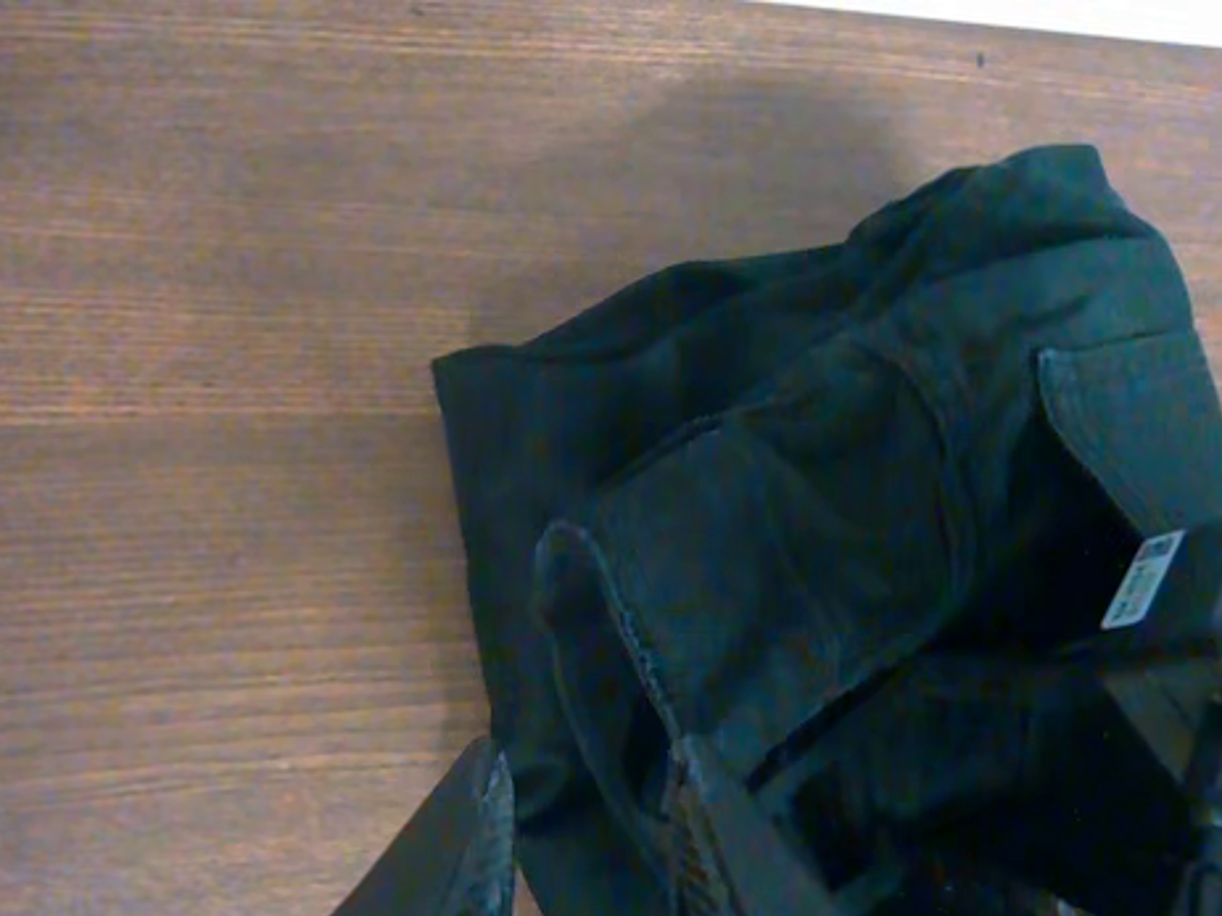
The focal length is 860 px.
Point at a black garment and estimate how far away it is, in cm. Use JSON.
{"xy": [811, 465], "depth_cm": 19.2}
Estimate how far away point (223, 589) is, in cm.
24.2
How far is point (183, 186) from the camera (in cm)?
25.2
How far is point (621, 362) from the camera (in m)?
0.262
